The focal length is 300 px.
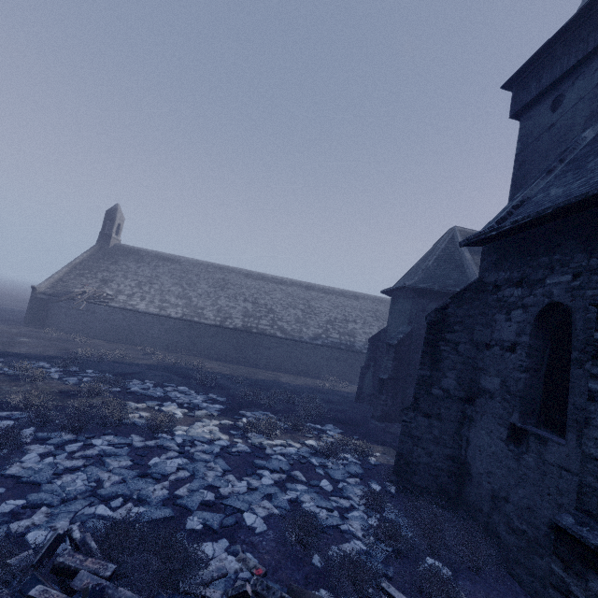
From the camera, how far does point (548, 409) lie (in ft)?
19.9

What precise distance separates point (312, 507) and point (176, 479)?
316 cm

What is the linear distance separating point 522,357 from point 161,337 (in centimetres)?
2497

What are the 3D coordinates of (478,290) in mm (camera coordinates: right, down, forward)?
(4869, -240, 8094)

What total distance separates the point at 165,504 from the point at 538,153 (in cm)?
1509

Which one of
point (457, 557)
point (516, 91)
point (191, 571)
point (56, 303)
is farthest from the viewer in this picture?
point (56, 303)

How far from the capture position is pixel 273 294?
30.6m

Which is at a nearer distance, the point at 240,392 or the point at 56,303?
the point at 240,392

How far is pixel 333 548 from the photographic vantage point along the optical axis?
5582 millimetres

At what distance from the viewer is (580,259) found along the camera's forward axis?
5695mm

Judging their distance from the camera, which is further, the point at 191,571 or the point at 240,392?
the point at 240,392

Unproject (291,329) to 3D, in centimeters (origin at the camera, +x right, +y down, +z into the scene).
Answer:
(-72, 274, 2702)

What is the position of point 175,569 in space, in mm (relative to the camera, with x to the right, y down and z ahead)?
(-1761, 3848, 4254)

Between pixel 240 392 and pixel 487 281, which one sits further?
pixel 240 392

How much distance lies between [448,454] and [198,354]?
70.7 feet

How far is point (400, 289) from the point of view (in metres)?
18.0

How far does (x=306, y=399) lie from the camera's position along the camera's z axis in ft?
52.0

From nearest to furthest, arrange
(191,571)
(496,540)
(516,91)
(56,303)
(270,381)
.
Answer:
(191,571) → (496,540) → (516,91) → (270,381) → (56,303)

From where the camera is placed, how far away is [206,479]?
700cm

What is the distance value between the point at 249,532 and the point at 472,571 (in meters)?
4.33

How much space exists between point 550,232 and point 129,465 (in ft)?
35.6

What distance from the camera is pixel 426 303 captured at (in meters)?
16.0

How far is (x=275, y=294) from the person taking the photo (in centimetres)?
3067
